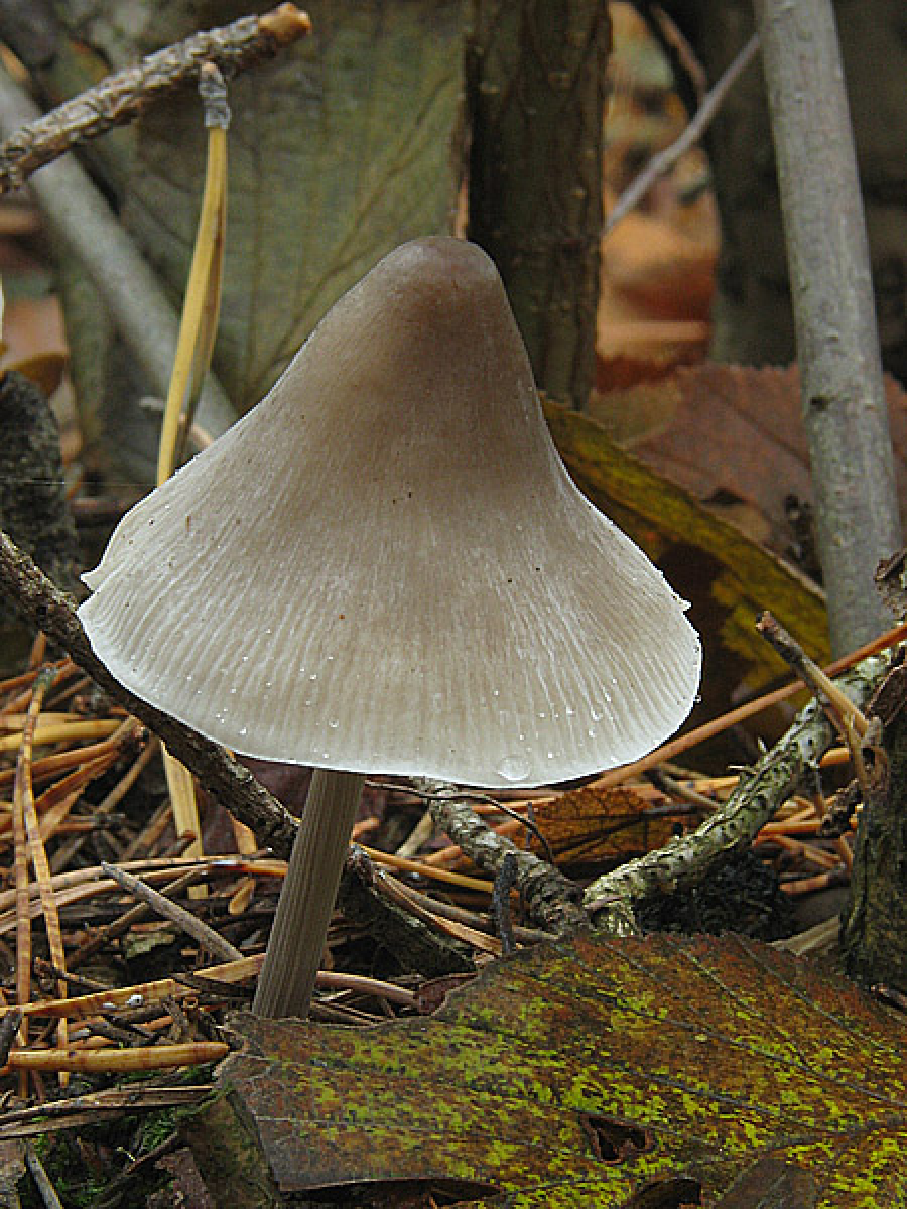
Q1. So which is further, the fallen leaf at column 698, row 559 or the mushroom stem? Answer in a sentence.
A1. As for the fallen leaf at column 698, row 559 and the mushroom stem, the farther away is the fallen leaf.

Q2. In this picture, how far from the camera is the fallen branch at column 734, row 813? (in mm) Answer in a sentence.
A2. The fallen branch at column 734, row 813 appears at a camera distance of 122 millimetres.

Q3. Tell me the distance from the camera to point column 897, row 903. (in mm) Answer in a sentence.
A3. Point column 897, row 903 appears at a camera distance of 115 millimetres.

